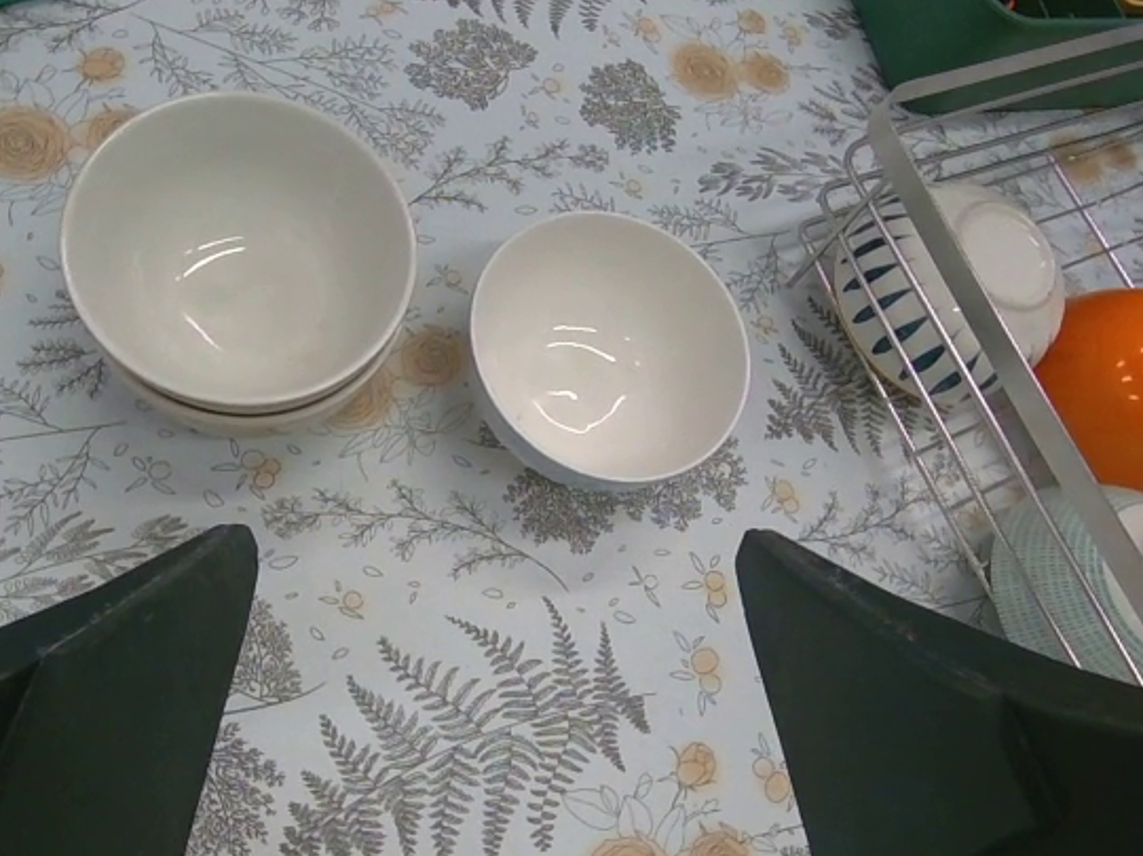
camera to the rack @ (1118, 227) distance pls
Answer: Roughly 52.0 cm.
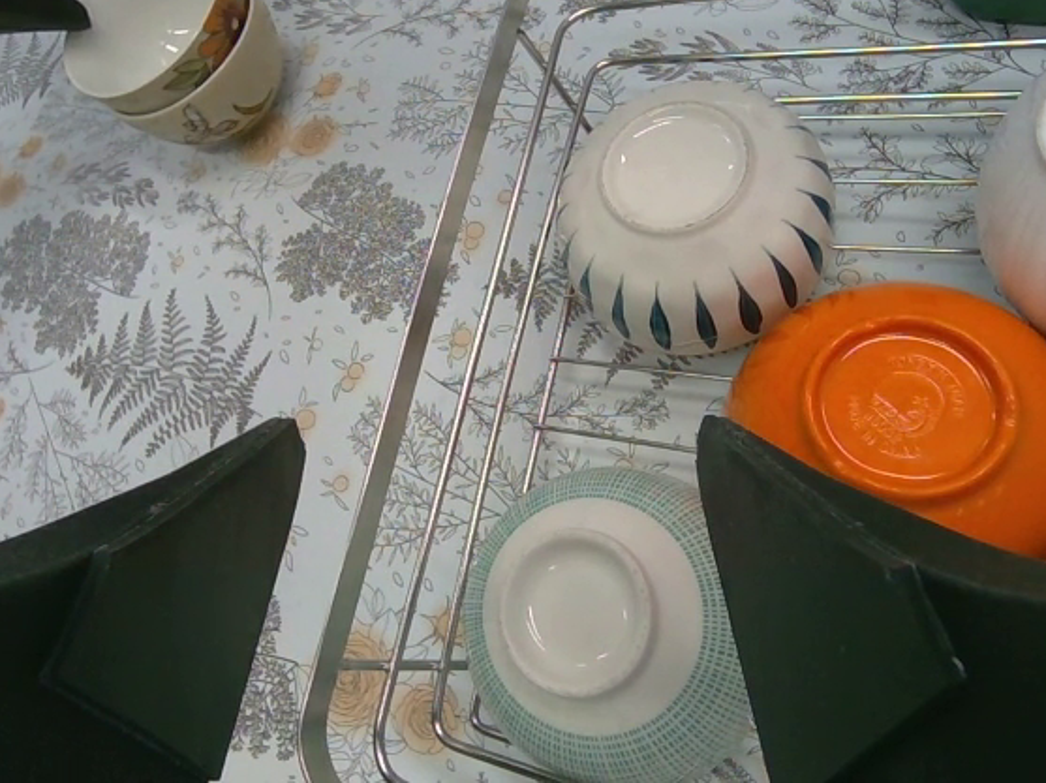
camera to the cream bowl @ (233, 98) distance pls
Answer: Roughly 42.7 cm.
